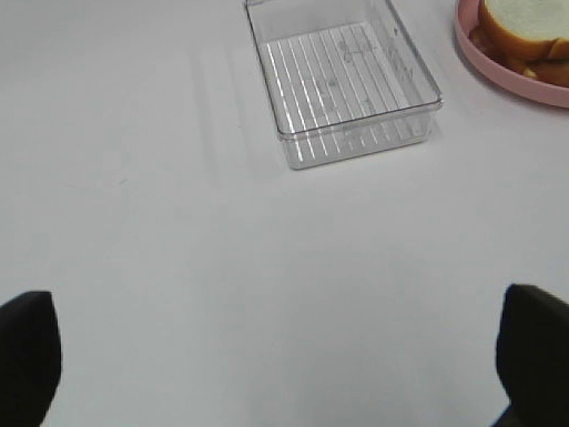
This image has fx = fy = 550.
**Question:** If you measured from the camera, would the surface at (500, 64) or the surface at (24, 285) be closer?
**Answer:** surface at (24, 285)

**Question:** What's the depth of the surface at (178, 362) in this frame (cm)? Just the number.
**Answer:** 37.4

**Question:** What's the distance to the surface at (556, 245) from the camera position (cm)? Just the number.
**Answer:** 39.7

**Question:** Checking: how far is the surface at (179, 386) from my camera right now (cm)? Just the number.
**Answer:** 36.4

**Question:** Estimate the real-world distance between the surface at (329, 376) and the surface at (179, 386). Report lengths in cm. Just the number.
**Answer:** 9.8

**Question:** The surface at (556, 245) to the surface at (178, 362), how far (cm)? Just the number.
**Answer:** 27.6

**Question:** Tell me how far into the scene the surface at (329, 376) sits, measured from the camera. Report lengths in cm. Just the number.
**Answer:** 35.8

**Question:** i need the depth for the surface at (329, 354)
Report lengths in cm. Just the number.
**Answer:** 36.7

